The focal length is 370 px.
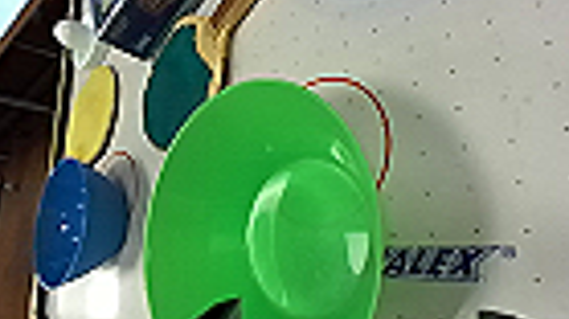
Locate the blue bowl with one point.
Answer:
(79,218)

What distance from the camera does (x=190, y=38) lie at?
0.43 meters

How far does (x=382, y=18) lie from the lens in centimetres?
26.4

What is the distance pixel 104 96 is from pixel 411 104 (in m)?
0.48

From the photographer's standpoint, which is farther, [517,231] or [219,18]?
[219,18]

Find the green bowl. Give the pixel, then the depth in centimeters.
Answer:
(268, 214), 31.5 centimeters

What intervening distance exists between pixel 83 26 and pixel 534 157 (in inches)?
26.42

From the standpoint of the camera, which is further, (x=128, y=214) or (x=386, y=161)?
(x=128, y=214)

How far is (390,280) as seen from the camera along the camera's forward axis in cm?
23.7

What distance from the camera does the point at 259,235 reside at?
31.9 centimetres

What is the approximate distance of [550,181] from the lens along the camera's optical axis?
0.606ft

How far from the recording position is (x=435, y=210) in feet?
0.73

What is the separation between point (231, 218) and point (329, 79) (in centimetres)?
14.4

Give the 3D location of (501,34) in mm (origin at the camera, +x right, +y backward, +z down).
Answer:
(127, -209, -73)

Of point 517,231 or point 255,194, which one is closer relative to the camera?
point 517,231

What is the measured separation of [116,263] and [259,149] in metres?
0.31

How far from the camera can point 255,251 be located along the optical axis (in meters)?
0.32

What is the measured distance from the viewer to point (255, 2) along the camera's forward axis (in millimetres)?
371

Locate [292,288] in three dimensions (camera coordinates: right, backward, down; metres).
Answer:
(0.007, -0.288, 0.100)
